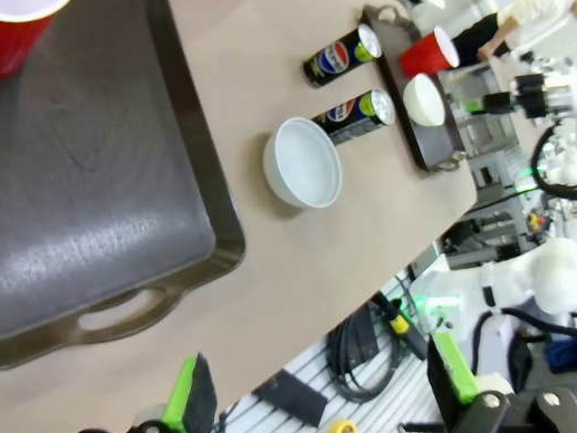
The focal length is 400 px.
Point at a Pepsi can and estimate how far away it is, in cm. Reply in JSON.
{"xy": [355, 113], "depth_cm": 50.6}
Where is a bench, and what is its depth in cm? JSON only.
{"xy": [279, 247], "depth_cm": 49.3}
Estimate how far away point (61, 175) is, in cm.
31.0
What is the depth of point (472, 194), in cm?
105.0
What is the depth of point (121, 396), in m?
0.308
